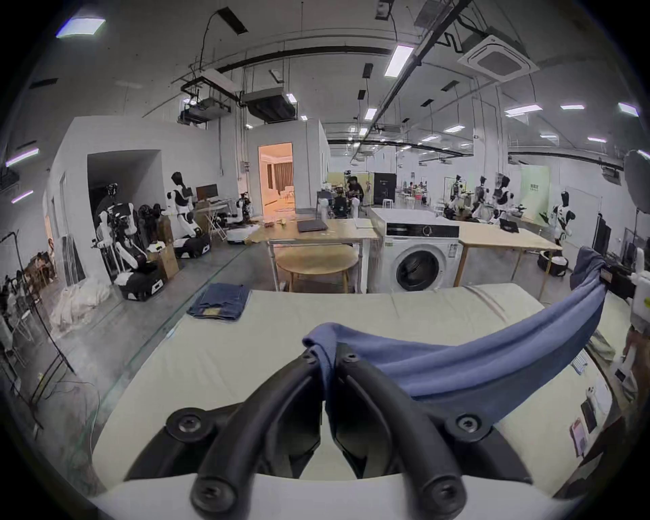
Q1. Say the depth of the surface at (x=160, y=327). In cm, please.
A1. about 136 cm

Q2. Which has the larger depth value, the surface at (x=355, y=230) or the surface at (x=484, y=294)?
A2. the surface at (x=355, y=230)

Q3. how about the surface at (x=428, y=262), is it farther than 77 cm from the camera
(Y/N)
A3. Y

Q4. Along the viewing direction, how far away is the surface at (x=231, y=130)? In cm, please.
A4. about 437 cm

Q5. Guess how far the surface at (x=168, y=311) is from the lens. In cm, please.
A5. about 158 cm

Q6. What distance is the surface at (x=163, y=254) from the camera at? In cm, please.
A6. about 207 cm

